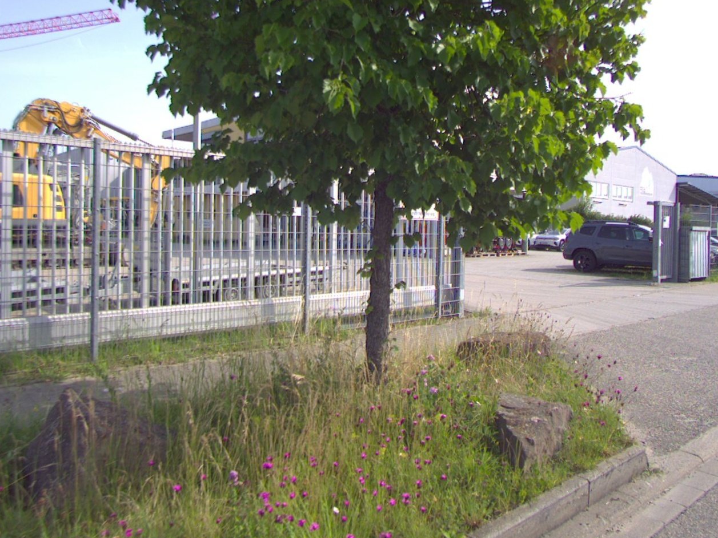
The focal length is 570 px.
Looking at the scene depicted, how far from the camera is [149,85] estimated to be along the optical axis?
3.29m

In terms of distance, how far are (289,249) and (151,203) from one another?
6.26 ft

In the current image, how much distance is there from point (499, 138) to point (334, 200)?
0.95 m

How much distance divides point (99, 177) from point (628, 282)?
13816 mm

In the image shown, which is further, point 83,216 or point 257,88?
point 83,216

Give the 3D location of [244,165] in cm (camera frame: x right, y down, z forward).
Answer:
(-65, -56, 316)

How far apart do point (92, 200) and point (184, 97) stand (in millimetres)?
2685

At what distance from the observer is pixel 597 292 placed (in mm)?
12815

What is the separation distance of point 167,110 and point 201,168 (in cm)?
44

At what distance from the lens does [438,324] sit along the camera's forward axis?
318 inches

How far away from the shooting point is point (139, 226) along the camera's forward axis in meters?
5.53

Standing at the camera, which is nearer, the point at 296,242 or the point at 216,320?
the point at 216,320

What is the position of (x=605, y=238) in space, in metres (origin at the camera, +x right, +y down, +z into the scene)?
(7.95, -0.97, 18.86)

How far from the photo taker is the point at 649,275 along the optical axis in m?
17.4

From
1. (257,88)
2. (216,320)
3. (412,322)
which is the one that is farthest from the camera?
(412,322)

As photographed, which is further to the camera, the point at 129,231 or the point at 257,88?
the point at 129,231

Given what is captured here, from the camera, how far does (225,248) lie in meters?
6.24

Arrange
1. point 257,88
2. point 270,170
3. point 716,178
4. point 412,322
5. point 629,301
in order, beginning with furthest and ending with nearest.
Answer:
point 716,178
point 629,301
point 412,322
point 270,170
point 257,88

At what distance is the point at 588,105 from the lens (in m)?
3.50

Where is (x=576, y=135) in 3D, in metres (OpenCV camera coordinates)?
(1.25, -0.74, 3.31)

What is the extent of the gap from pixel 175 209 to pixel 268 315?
181 centimetres

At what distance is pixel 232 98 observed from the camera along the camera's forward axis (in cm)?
312

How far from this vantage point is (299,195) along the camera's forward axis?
10.1 feet
